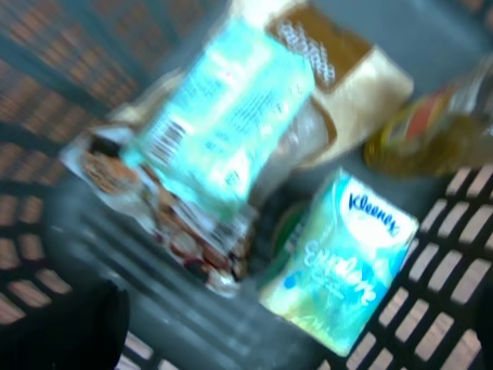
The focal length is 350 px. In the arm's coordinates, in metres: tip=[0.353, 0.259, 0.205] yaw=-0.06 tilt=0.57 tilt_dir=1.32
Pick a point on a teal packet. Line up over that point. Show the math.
Teal packet: at (205, 143)
Spot straight below the gripper: (259, 243)
Offset right in the image: about -0.037 m
Offset up in the image: about 0.065 m
Image right, in the arm's axes = (cos(yaw), sin(yaw)) = (cos(-0.06), sin(-0.06)) = (0.998, -0.060)
Image up, in the arm's axes = (-sin(yaw), cos(yaw)) = (0.060, 0.998)
Move = offset right * image right + offset up * image up = -0.037 * (0.998, -0.060) + 0.065 * (0.060, 0.998) = (-0.033, 0.067) m
New position = tip + move = (0.353, 0.259) + (-0.033, 0.067) = (0.320, 0.326) m
Distance to move = sqrt((-0.033)^2 + 0.067^2) = 0.075 m
Lined up before moving (within 0.02 m)? 0.075 >= 0.02, so no
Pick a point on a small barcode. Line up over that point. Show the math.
Small barcode: at (166, 145)
Spot straight below the gripper: (259, 243)
Offset right in the image: about -0.060 m
Offset up in the image: about 0.064 m
Image right, in the arm's axes = (cos(yaw), sin(yaw)) = (cos(-0.06), sin(-0.06)) = (0.998, -0.060)
Image up, in the arm's axes = (-sin(yaw), cos(yaw)) = (0.060, 0.998)
Move = offset right * image right + offset up * image up = -0.060 * (0.998, -0.060) + 0.064 * (0.060, 0.998) = (-0.056, 0.067) m
New position = tip + move = (0.353, 0.259) + (-0.056, 0.067) = (0.297, 0.326) m
Distance to move = sqrt((-0.056)^2 + 0.067^2) = 0.087 m
Lined up before moving (within 0.02 m)? 0.087 >= 0.02, so no
